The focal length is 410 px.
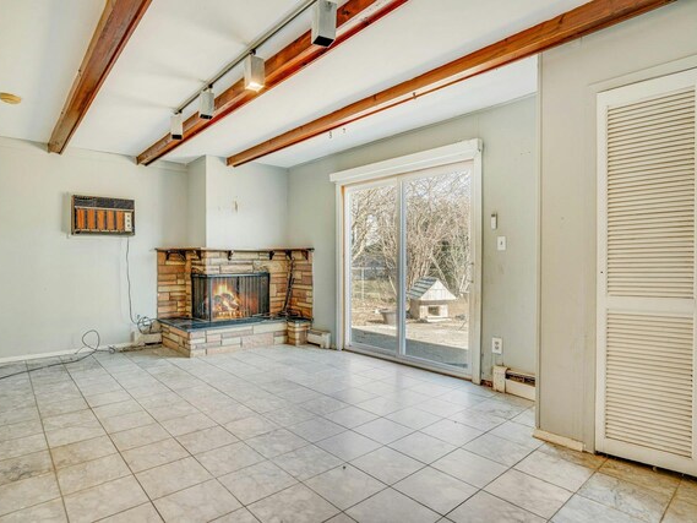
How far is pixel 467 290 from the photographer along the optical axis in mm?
4024

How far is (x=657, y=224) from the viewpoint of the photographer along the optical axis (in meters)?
2.31

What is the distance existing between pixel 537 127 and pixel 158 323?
5105 mm

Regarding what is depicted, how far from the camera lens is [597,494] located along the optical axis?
6.90 feet

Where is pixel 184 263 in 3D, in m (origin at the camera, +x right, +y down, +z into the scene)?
(-2.37, 0.04, 5.80)

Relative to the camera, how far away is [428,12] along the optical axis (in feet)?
7.64

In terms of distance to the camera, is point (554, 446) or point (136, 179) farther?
point (136, 179)

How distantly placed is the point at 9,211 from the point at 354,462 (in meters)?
4.82

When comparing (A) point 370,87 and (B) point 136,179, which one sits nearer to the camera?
(A) point 370,87

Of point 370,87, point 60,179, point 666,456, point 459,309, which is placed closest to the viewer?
point 666,456

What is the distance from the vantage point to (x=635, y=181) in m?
2.38

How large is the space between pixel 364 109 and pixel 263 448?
2797mm

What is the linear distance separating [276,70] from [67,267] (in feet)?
12.9

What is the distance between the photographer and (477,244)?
3.85 metres

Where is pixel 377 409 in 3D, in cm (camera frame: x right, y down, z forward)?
(23, 116, 320)

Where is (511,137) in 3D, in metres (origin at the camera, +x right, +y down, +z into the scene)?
(1.44, -1.09, 3.65)

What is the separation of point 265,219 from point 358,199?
1.51 metres

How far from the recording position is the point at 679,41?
2.23 metres

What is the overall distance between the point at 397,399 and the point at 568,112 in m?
2.45

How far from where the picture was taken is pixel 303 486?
2.12 m

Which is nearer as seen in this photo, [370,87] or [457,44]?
[457,44]

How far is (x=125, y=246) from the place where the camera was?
531 cm

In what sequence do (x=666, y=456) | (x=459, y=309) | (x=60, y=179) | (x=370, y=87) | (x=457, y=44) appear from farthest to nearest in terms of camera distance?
1. (x=60, y=179)
2. (x=459, y=309)
3. (x=370, y=87)
4. (x=457, y=44)
5. (x=666, y=456)
